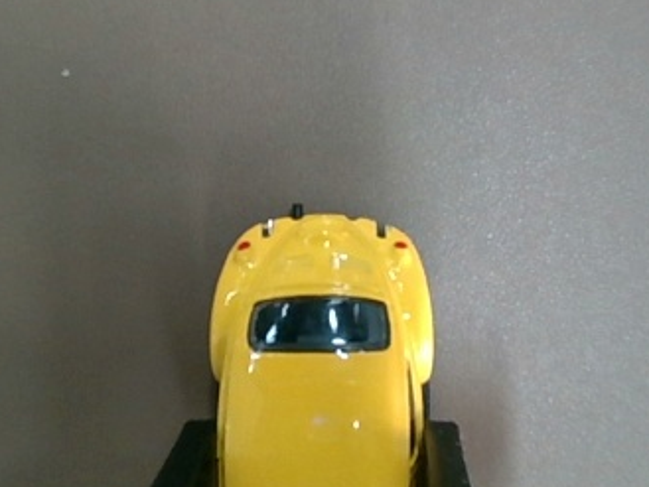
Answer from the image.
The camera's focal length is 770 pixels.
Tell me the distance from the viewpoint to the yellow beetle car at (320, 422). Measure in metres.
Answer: 0.138 metres
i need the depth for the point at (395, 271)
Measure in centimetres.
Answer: 15.1 centimetres
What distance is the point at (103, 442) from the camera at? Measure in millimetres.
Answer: 178 millimetres
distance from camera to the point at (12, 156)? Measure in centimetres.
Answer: 17.7 centimetres
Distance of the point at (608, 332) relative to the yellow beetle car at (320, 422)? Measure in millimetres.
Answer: 75 millimetres
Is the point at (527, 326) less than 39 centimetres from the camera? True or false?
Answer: true
